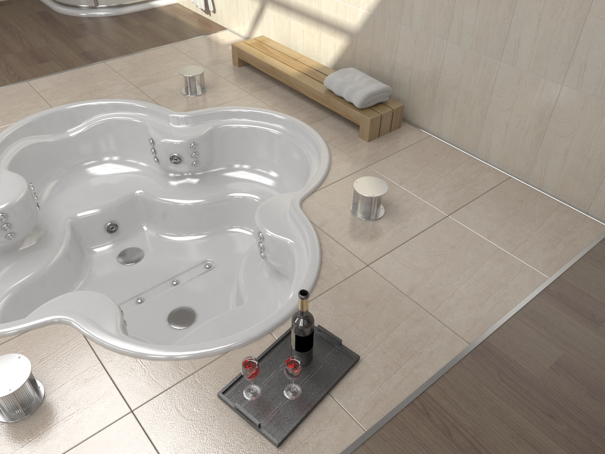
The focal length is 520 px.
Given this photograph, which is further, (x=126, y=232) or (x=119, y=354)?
(x=126, y=232)

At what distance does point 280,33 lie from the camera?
3548mm

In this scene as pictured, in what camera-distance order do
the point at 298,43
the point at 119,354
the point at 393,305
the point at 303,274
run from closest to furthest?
the point at 119,354 → the point at 393,305 → the point at 303,274 → the point at 298,43

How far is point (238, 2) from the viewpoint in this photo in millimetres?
3784

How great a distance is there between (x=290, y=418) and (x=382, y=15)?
216cm

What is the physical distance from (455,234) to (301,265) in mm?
671

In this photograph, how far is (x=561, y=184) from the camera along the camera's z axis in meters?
2.39

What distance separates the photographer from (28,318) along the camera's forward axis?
5.93ft

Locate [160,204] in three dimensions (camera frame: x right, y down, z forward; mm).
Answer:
(-820, -132, 3035)

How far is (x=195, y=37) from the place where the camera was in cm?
387

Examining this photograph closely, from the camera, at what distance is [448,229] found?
7.37 ft

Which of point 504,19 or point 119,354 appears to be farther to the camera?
point 504,19

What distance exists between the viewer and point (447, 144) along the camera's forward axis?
2782 millimetres

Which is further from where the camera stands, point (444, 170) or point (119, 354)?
point (444, 170)

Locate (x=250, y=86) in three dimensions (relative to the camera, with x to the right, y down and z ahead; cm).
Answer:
(-33, -88, 328)

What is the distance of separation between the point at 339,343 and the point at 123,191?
1866mm

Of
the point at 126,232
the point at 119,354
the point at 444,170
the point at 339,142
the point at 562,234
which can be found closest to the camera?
the point at 119,354

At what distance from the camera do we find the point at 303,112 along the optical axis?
3.02 m

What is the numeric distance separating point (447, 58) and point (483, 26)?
25cm

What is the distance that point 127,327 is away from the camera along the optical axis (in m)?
2.61

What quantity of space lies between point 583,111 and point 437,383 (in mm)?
1329

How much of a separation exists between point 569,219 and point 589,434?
3.48 ft

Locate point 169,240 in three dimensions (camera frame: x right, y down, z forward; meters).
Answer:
(-0.79, 0.08, 3.11)
